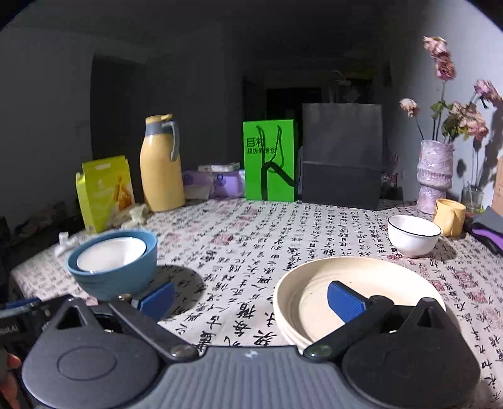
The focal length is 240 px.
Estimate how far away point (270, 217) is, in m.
0.64
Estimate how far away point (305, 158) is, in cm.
72.9
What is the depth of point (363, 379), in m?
0.04
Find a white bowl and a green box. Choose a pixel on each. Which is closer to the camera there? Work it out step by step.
White bowl: at (414, 236), depth ≈ 33.9 cm
Green box: at (269, 142), depth ≈ 74.5 cm
Compare the depths: 33.9 < 74.5
Closer: white bowl
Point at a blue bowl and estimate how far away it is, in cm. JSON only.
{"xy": [131, 277], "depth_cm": 27.2}
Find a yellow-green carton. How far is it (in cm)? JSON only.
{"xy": [103, 185], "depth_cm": 58.8}
